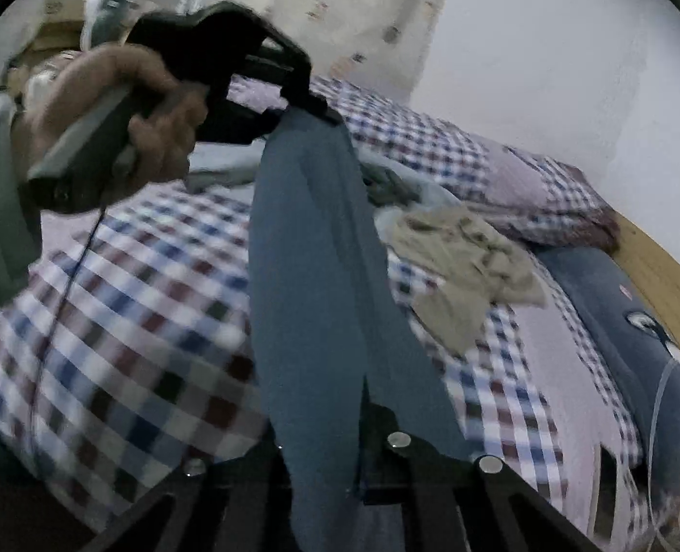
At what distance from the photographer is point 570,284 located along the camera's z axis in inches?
30.03

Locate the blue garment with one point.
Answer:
[312, 260]

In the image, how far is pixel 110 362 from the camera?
192 mm

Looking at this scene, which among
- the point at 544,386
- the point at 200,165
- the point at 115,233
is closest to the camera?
the point at 115,233

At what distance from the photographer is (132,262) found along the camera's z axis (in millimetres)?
278

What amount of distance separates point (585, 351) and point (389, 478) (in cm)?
76.1

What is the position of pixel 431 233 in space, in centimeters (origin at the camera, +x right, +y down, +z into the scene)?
(17.7, -8.5, 55.4)

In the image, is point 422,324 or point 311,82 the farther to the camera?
point 311,82

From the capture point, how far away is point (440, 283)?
49.0cm

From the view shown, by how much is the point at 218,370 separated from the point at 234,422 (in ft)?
0.154

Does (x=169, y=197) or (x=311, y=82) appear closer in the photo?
(x=169, y=197)

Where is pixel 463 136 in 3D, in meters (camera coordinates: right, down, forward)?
(0.431, -0.505, 0.906)

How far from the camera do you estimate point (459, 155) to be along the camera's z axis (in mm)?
829

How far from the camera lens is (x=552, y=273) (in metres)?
0.860

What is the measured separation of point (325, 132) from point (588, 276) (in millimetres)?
978

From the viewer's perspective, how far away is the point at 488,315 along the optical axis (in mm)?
487

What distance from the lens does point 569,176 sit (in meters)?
0.841

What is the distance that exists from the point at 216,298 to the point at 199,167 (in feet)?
1.304
